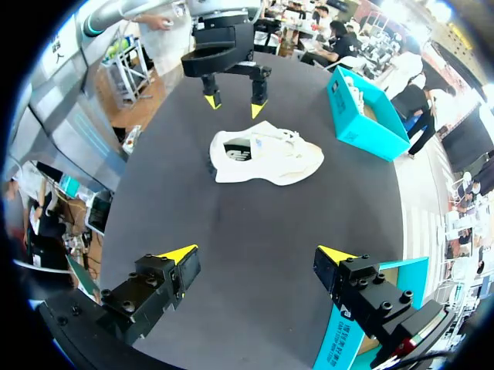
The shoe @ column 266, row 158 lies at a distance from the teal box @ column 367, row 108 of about 28.3 inches.
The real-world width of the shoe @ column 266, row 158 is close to 5.3 inches.
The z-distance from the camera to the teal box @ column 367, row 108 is 24.4 inches.
